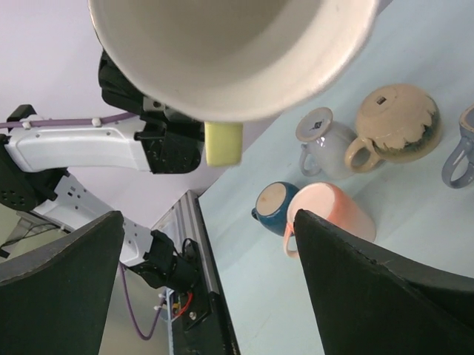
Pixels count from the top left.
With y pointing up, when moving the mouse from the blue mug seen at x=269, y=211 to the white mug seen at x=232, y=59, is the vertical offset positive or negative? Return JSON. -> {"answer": "positive"}
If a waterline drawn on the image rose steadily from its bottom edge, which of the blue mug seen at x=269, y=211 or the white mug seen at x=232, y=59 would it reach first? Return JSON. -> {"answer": "the blue mug"}
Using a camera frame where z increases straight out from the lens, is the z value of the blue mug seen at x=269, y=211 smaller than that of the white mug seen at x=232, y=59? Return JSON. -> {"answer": "no"}
